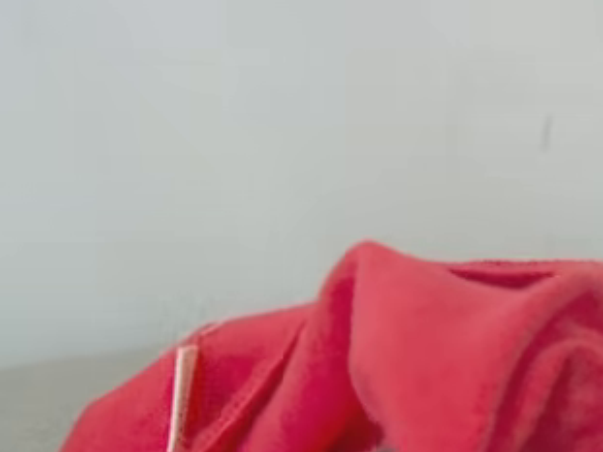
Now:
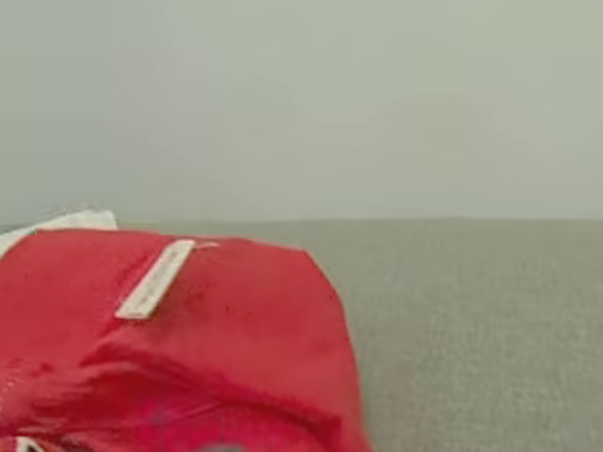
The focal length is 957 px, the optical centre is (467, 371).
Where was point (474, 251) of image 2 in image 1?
out of view
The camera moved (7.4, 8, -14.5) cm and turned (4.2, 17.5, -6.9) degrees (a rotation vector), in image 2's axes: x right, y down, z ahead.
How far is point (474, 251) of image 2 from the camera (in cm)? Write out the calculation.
In image 1: out of view, so can't triangulate
Estimated depth ≈ 45.3 cm
